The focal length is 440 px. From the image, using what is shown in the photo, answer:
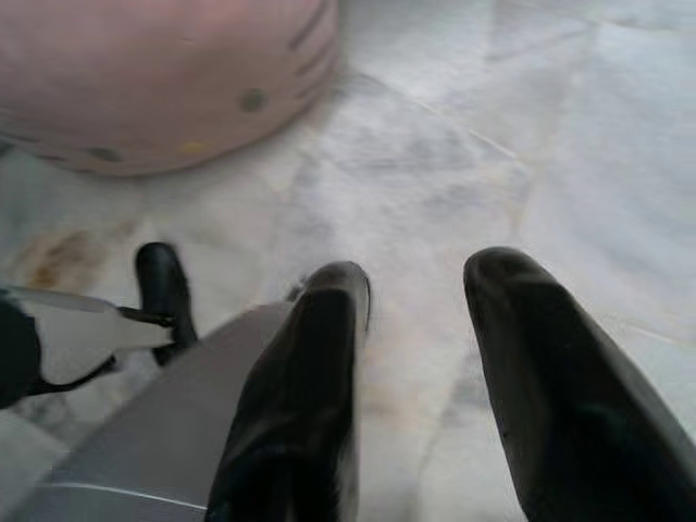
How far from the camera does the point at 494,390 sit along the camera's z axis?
0.082 m

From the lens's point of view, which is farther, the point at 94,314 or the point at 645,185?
the point at 645,185

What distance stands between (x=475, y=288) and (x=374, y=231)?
0.524 m

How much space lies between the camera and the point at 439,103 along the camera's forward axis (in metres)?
0.603

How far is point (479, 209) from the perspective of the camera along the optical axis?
1.970ft

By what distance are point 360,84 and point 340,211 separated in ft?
0.591

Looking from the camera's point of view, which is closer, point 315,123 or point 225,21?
point 225,21

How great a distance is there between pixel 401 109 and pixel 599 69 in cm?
26.9

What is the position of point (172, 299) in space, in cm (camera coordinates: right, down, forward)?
(-25.0, 6.5, 62.0)

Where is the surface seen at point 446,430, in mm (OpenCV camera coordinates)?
(139, 249, 614)

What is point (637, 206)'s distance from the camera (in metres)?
0.583

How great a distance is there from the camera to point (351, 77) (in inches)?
24.11

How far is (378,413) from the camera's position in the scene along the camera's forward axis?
0.623m

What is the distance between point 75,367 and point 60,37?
28.0 centimetres

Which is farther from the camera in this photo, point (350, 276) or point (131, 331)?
point (131, 331)

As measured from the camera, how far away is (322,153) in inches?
24.42

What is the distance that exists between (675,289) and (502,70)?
0.376m

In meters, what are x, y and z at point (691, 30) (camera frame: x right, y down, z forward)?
(0.453, -0.293, 0.577)

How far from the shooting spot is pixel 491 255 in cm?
9.5

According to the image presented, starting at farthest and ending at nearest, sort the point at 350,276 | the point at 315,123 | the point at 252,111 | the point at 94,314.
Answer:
the point at 315,123 > the point at 252,111 > the point at 94,314 > the point at 350,276

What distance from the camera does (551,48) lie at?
58.9cm

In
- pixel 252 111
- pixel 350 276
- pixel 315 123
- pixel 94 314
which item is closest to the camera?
pixel 350 276

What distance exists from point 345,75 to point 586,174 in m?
0.357
